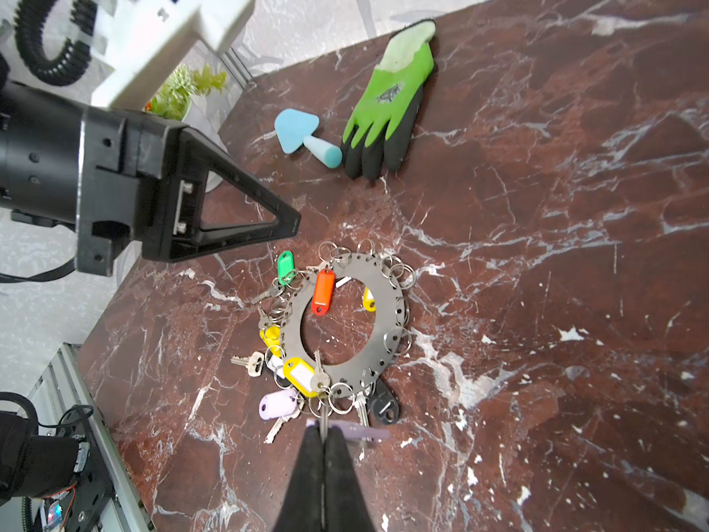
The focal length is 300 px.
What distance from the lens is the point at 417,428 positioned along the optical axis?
0.232 meters

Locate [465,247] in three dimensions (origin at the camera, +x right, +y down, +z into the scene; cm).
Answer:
(9.6, -1.5, 28.1)

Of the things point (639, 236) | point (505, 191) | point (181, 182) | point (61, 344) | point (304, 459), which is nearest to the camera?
point (304, 459)

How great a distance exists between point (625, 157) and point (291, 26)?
0.614 meters

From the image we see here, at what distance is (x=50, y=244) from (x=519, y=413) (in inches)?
31.25

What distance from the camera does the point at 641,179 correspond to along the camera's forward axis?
24.7cm

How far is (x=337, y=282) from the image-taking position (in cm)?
32.6

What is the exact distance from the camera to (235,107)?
686 mm

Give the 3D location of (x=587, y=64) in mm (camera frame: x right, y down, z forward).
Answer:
(216, -178, 313)

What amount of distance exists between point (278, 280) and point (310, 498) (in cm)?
31.7

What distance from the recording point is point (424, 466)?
0.220 meters

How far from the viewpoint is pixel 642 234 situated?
9.11 inches

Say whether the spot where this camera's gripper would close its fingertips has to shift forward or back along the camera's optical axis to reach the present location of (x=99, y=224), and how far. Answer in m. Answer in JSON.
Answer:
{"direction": "forward", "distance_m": 0.022}

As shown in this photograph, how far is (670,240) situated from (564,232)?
0.054 meters

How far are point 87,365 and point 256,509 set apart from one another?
18.24 inches

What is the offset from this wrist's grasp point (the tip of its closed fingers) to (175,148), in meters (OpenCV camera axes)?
(-0.071, -0.103, 0.038)

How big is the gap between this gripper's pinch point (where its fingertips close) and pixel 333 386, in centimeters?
18.0

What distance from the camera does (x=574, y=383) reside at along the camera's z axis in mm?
209

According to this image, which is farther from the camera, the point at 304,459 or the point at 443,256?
the point at 443,256

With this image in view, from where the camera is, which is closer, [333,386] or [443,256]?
[333,386]

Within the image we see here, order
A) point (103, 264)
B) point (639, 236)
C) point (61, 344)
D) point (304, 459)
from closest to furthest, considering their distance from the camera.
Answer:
point (304, 459), point (103, 264), point (639, 236), point (61, 344)

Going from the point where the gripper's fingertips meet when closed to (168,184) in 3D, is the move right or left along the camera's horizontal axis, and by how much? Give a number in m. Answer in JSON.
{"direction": "left", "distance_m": 0.079}

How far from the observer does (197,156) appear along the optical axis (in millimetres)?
141

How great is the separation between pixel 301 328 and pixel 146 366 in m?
0.275

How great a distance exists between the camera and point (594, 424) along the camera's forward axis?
0.197m

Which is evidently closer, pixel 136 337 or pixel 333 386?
pixel 333 386

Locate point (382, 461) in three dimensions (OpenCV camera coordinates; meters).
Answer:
(0.019, 0.140, 0.231)
